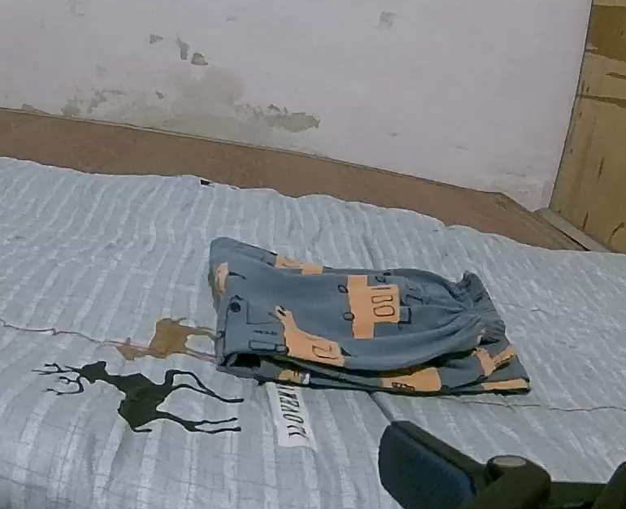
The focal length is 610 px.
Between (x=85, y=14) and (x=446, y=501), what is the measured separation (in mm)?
1630

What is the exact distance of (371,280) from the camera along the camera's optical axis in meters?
0.48

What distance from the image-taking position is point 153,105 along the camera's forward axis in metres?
1.55

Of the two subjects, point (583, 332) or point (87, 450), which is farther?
point (583, 332)

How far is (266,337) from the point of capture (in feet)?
1.18

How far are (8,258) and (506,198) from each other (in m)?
1.38

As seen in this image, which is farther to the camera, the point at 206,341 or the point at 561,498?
the point at 206,341

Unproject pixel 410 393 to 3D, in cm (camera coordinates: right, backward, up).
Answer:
(6.5, -38.1, -8.8)

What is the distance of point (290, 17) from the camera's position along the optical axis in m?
1.52

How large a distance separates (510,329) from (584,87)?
1.33 m

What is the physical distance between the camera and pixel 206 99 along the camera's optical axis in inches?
61.56

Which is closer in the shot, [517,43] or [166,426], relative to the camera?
[166,426]

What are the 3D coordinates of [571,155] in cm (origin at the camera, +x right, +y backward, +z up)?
(76.3, -163.1, 28.6)

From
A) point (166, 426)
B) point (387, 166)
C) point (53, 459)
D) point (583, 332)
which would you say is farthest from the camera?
point (387, 166)

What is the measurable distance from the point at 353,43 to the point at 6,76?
37.70 inches

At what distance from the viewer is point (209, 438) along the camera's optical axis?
0.913 ft

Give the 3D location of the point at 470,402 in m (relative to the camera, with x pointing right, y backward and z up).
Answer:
(0.109, -0.391, -0.097)

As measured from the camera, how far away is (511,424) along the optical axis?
1.222ft

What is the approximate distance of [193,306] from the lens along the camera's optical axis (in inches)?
17.48

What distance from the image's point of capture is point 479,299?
47.2 centimetres

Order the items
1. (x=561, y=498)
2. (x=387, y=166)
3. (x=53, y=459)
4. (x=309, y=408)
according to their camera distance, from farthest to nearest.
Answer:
(x=387, y=166) → (x=309, y=408) → (x=53, y=459) → (x=561, y=498)

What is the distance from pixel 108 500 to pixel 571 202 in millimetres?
1623

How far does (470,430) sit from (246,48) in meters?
1.37
